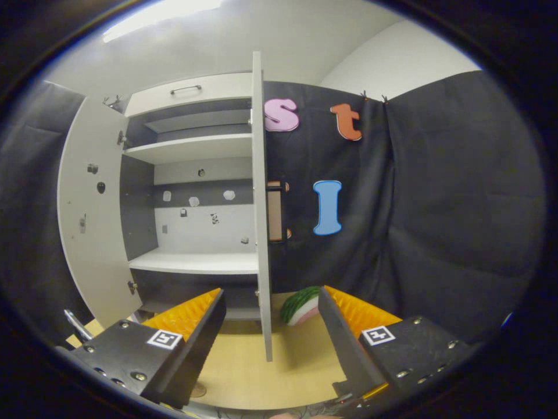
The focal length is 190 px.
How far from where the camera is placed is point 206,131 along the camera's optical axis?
0.748m

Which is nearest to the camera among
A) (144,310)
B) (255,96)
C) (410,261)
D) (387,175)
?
(255,96)

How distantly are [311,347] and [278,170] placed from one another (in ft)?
3.091

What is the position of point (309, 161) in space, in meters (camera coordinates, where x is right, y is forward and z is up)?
(0.156, 0.904, 0.275)

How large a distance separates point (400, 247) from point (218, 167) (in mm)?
1103

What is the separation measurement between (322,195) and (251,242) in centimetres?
44.8

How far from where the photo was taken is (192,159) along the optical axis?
2.344 feet

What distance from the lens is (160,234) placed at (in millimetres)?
739

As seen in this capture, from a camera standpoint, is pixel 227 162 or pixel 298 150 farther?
pixel 298 150

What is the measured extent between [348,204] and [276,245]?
46.2cm

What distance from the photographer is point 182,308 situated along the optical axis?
10.1 cm

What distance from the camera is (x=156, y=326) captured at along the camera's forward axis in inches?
2.78

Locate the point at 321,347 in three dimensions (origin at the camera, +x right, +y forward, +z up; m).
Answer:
(0.193, 0.573, -0.666)

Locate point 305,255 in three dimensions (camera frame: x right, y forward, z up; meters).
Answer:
(0.143, 0.961, -0.276)

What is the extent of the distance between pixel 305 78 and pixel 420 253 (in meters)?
2.618

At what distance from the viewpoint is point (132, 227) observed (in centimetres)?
55.0

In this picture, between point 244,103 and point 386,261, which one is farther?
point 386,261

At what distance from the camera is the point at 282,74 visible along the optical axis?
72.12 inches

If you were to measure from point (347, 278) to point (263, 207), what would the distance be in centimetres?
99.8

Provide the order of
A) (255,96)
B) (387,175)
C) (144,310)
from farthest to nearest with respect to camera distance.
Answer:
(387,175) → (144,310) → (255,96)

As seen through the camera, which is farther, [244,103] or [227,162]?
[227,162]

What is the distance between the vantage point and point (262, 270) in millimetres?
278

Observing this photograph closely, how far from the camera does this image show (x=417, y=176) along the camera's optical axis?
82.3 cm
